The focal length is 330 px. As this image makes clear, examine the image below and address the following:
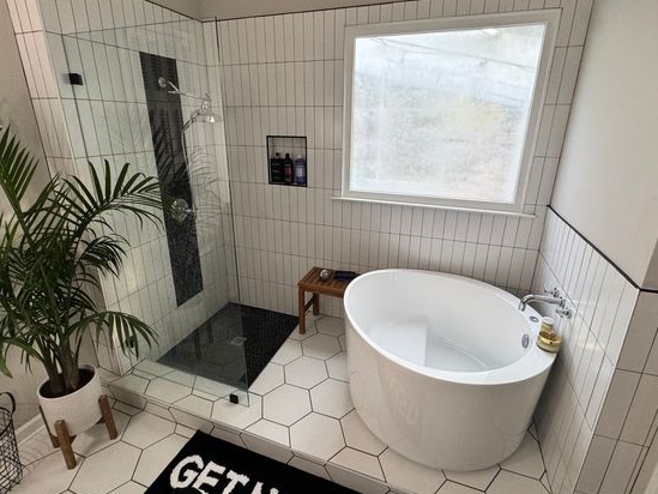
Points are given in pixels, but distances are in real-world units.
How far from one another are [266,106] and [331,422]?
2.00 m

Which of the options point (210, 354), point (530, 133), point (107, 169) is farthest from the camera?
point (210, 354)

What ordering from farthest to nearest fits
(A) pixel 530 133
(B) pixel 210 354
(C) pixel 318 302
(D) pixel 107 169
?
1. (C) pixel 318 302
2. (B) pixel 210 354
3. (A) pixel 530 133
4. (D) pixel 107 169

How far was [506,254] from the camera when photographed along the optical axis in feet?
6.80

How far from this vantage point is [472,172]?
6.67 ft

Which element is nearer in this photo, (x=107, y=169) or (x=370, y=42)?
(x=107, y=169)

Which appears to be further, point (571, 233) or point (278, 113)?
point (278, 113)

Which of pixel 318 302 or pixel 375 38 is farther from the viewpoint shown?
pixel 318 302

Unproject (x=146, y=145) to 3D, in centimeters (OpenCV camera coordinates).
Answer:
(-105, -59, 189)

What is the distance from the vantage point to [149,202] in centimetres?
178

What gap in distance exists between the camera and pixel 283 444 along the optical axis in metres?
1.66

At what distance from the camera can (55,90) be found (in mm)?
1478

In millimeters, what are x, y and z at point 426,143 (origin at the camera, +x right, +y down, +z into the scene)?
(617, -664, 2075)

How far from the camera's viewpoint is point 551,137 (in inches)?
70.4

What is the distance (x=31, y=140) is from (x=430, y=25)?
7.05 ft

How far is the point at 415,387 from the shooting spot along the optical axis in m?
1.45

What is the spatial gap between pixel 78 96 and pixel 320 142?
4.35 feet

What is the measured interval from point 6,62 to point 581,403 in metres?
2.80

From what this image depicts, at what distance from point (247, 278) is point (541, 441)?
7.15 feet

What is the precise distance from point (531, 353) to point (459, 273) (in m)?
0.78

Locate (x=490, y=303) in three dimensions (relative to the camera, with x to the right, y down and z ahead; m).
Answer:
(0.97, 0.33, 2.01)

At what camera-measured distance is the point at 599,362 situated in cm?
119

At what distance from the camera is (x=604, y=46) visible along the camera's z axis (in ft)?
4.50
